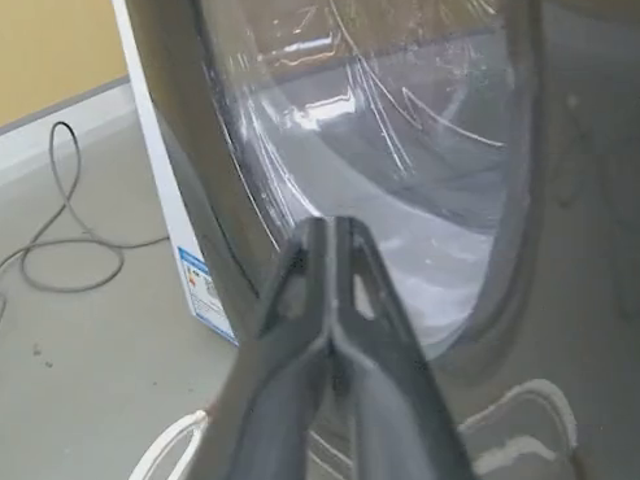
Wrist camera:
what is distance of the spot at pixel (30, 217) to the camera
Measure in cm.
Answer: Relative to the camera, the spot at pixel (30, 217) sits at a depth of 98.2 cm.
what is distance of the spot at pixel (59, 104) to the camera
Measure in cm.
Answer: Relative to the camera, the spot at pixel (59, 104) sits at a depth of 110.7 cm.
what is distance of the spot at pixel (134, 397) to the camera
Measure in cm.
Answer: Relative to the camera, the spot at pixel (134, 397) sits at a depth of 70.8 cm.
